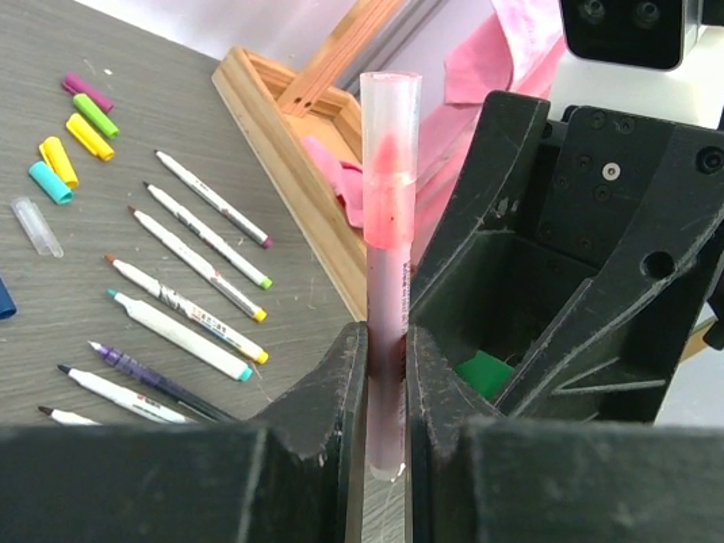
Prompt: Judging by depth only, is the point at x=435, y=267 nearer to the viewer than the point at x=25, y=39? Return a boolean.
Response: true

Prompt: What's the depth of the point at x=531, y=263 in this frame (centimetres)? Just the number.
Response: 19.0

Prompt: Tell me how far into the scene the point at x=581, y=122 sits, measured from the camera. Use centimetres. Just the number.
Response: 17.3

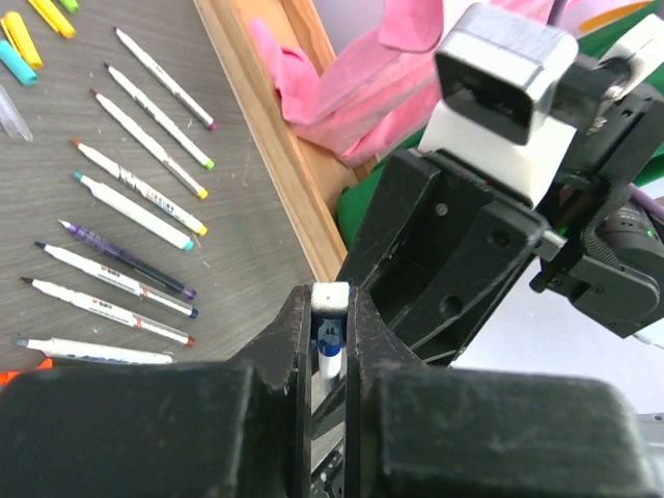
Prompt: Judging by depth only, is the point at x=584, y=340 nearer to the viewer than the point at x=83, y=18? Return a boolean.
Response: false

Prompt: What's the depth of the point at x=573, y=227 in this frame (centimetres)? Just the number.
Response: 24.0

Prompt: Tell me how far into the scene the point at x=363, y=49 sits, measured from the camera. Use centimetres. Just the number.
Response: 40.8

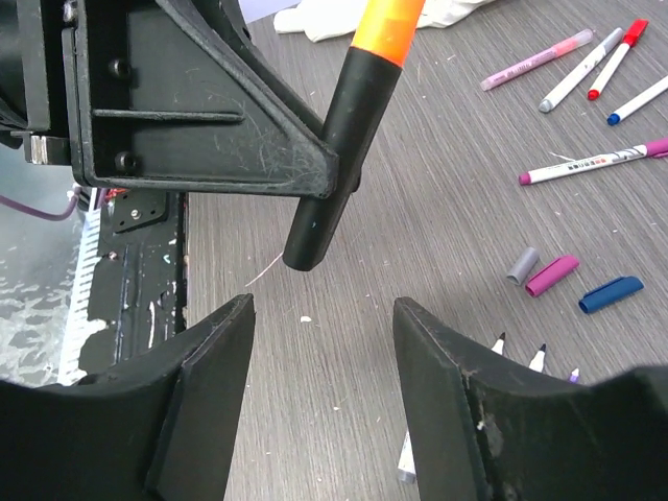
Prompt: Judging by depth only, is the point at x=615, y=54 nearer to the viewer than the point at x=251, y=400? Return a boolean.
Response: false

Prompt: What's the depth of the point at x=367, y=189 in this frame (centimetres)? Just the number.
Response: 40.5

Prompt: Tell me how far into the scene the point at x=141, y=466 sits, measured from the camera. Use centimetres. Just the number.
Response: 6.4

